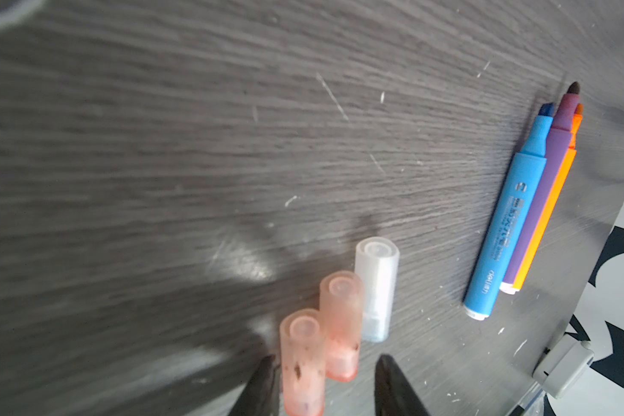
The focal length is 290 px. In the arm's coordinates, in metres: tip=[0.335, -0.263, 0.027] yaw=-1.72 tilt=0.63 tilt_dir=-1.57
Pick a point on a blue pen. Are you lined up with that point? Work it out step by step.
Blue pen: at (526, 167)
Spot straight below the gripper: (319, 370)
Error right in the image ≈ 0.138 m
Error up in the image ≈ 0.045 m
Image right, in the arm's axes = (cos(yaw), sin(yaw)) = (cos(-1.72), sin(-1.72)) = (-0.149, -0.989)
Image up, in the arm's axes = (-sin(yaw), cos(yaw)) = (0.989, -0.149)
Move = error right × image right + error up × image up = 0.138 × (-0.149, -0.989) + 0.045 × (0.989, -0.149) = (0.024, -0.143) m
New position = tip + move = (0.335, -0.263) + (0.024, -0.143) = (0.359, -0.406) m
Distance to move = √(0.024² + (-0.143)²) = 0.145 m
Lined up (within 0.02 m)? 0.145 ≥ 0.02, so no
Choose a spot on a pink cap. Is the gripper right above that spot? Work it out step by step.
Pink cap: at (342, 286)
Spot straight below the gripper: (319, 370)
Error right in the image ≈ 0.014 m
Error up in the image ≈ 0.023 m
Image right, in the arm's axes = (cos(yaw), sin(yaw)) = (cos(-1.72), sin(-1.72)) = (-0.149, -0.989)
Image up, in the arm's axes = (-sin(yaw), cos(yaw)) = (0.989, -0.149)
Move = error right × image right + error up × image up = 0.014 × (-0.149, -0.989) + 0.023 × (0.989, -0.149) = (0.021, -0.017) m
New position = tip + move = (0.335, -0.263) + (0.021, -0.017) = (0.356, -0.280) m
Distance to move = √(0.021² + (-0.017)²) = 0.027 m
Lined up (within 0.02 m)? 0.027 ≥ 0.02, so no
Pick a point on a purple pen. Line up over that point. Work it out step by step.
Purple pen: at (558, 141)
Spot straight below the gripper: (319, 370)
Error right in the image ≈ 0.169 m
Error up in the image ≈ 0.056 m
Image right, in the arm's axes = (cos(yaw), sin(yaw)) = (cos(-1.72), sin(-1.72)) = (-0.149, -0.989)
Image up, in the arm's axes = (-sin(yaw), cos(yaw)) = (0.989, -0.149)
Move = error right × image right + error up × image up = 0.169 × (-0.149, -0.989) + 0.056 × (0.989, -0.149) = (0.030, -0.175) m
New position = tip + move = (0.335, -0.263) + (0.030, -0.175) = (0.365, -0.438) m
Distance to move = √(0.030² + (-0.175)²) = 0.178 m
Lined up before moving (within 0.02 m)? 0.178 ≥ 0.02, so no
